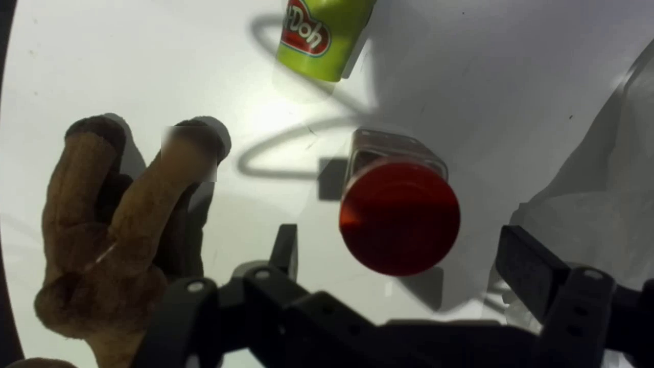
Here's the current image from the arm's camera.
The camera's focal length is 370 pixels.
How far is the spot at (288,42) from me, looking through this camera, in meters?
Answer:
~0.193m.
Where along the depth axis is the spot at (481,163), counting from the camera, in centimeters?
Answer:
~23.6cm.
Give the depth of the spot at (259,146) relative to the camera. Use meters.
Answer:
~0.243m.
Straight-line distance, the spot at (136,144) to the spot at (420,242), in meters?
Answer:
~0.202m.
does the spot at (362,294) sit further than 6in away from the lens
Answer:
Yep.
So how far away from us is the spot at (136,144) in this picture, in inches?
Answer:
~9.8in.
